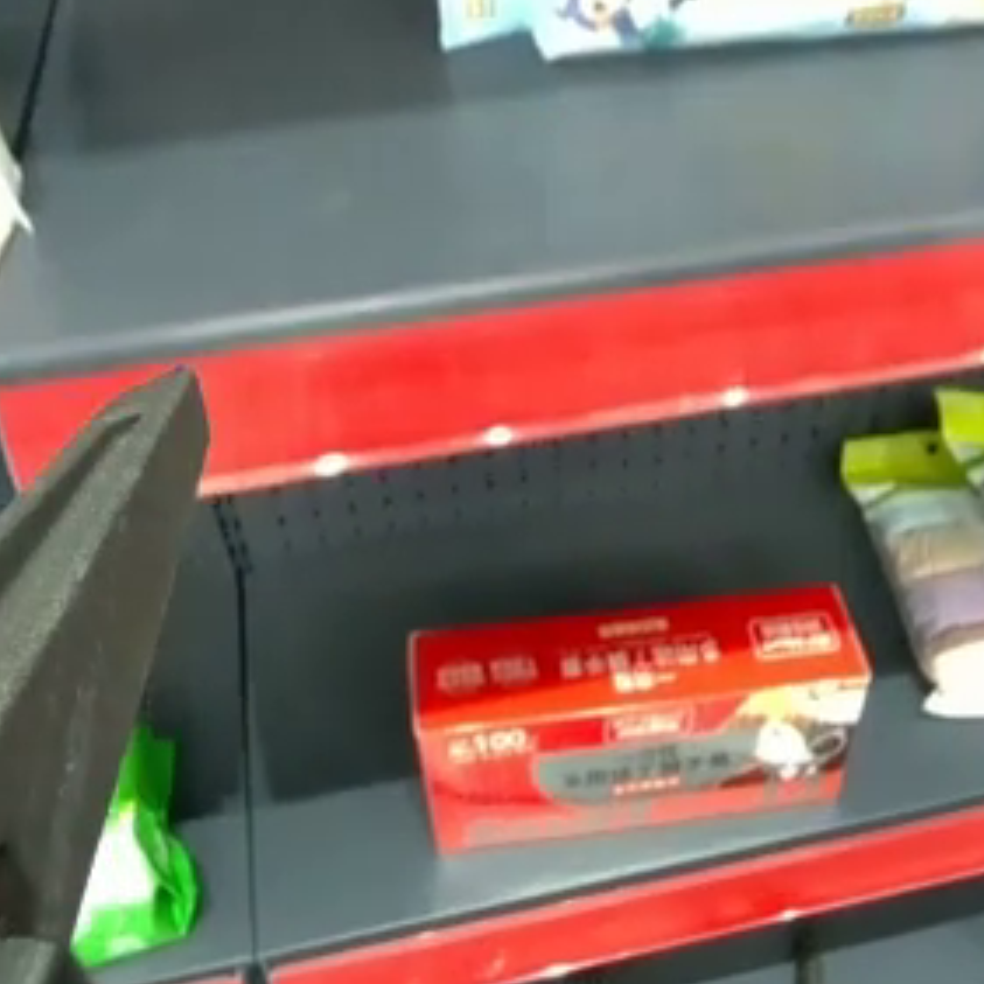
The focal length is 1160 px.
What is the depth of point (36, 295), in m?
0.354
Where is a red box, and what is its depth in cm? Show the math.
Position in the image: (642, 716)
Edges: (419, 743), (867, 687)
Span in pixels = sqrt((867 - 419)^2 + (743 - 687)^2) = 451 px
True span ≈ 23.6 cm
Distance from the camera = focal length * true span / span in pixels = 1160 * 23.6 / 451 = 60.7 cm
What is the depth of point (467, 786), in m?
0.618
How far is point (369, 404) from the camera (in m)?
0.347
